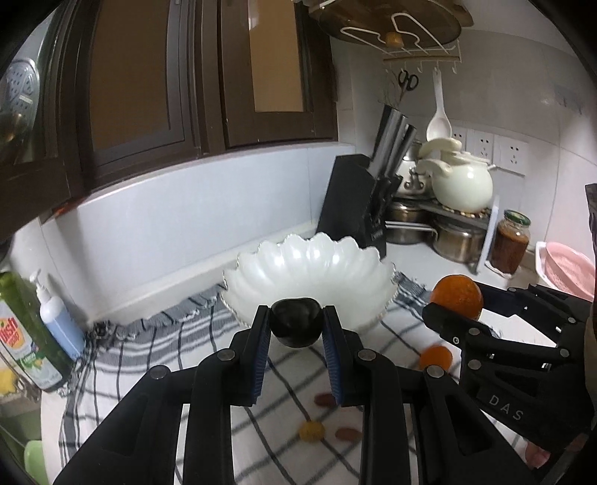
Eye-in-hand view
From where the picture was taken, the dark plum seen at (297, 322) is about 0.11 m away.
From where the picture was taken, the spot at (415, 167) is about 0.45 m away.
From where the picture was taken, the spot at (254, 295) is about 0.40 m away.
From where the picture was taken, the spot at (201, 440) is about 0.04 m away.
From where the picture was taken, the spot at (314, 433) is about 0.18 m away.
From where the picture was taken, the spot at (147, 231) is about 0.35 m away.
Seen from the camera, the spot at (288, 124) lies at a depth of 0.52 m.
